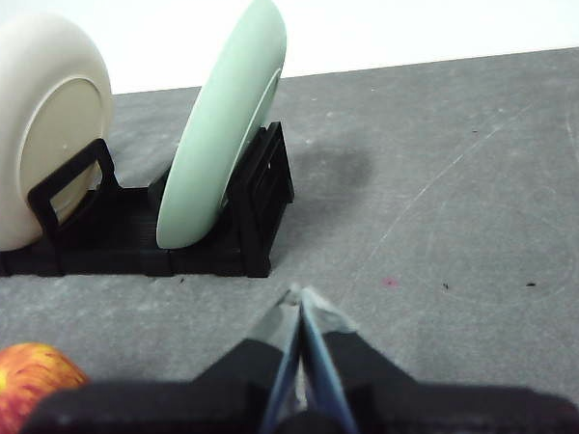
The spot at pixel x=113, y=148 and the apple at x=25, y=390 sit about 46.1 cm from each other.
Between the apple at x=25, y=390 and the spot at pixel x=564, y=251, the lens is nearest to the apple at x=25, y=390.
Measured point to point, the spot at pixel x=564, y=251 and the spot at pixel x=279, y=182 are 22.3 cm apart.
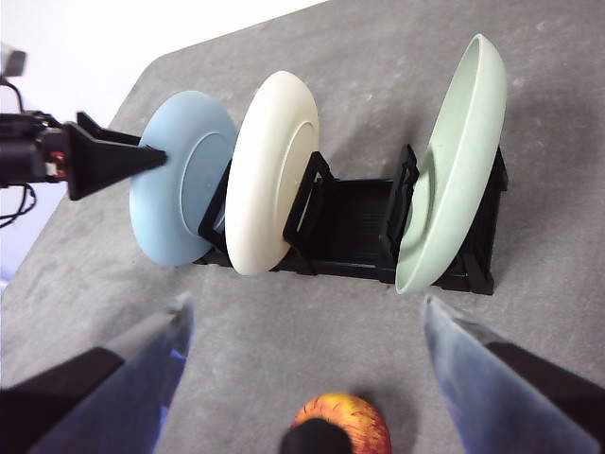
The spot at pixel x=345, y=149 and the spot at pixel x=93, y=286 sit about 43.3 cm from each other.
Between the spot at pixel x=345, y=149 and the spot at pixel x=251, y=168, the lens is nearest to the spot at pixel x=251, y=168.
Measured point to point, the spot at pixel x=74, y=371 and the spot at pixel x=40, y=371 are 64.5 cm apart.
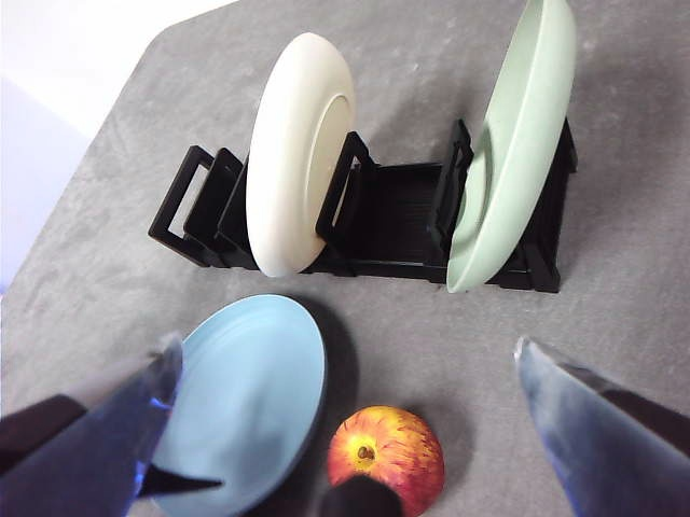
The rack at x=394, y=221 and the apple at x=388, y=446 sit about 21.8 cm from each other.
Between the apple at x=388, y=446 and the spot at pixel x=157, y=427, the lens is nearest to the spot at pixel x=157, y=427.
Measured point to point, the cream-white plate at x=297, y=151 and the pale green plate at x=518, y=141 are 15.1 cm apart.
